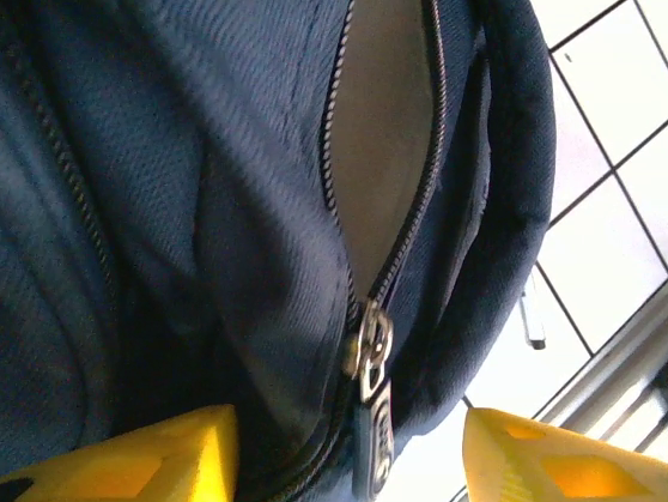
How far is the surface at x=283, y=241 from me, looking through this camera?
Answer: The distance between the lens and the surface at x=283, y=241 is 8 centimeters.
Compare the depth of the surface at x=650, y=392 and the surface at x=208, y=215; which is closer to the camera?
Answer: In this photo, of the surface at x=650, y=392 and the surface at x=208, y=215, the one closer to the camera is the surface at x=208, y=215.
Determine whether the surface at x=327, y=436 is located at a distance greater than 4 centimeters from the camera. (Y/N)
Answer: Y.
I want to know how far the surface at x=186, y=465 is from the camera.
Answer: The distance between the camera and the surface at x=186, y=465 comes out to 7 centimeters.
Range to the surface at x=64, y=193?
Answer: The distance between the lens and the surface at x=64, y=193 is 9 centimeters.
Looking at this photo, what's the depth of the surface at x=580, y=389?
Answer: The range from the camera to the surface at x=580, y=389 is 34 centimeters.
